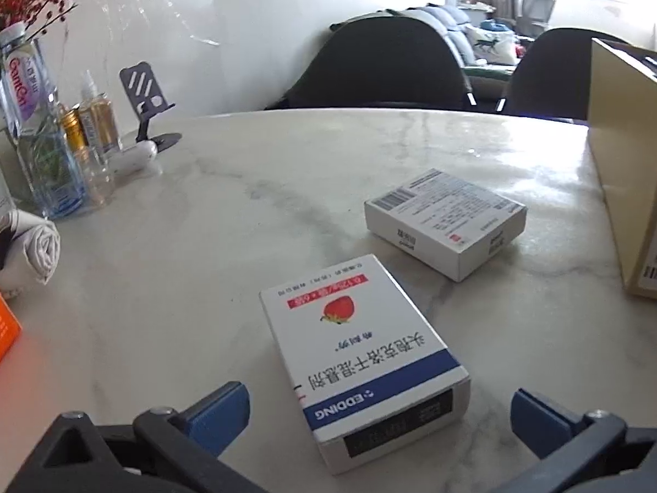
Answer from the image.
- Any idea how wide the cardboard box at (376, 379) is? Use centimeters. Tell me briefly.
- About 5.7 cm, judging by the image.
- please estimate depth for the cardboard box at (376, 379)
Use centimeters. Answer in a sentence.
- It's about 14.1 cm away.
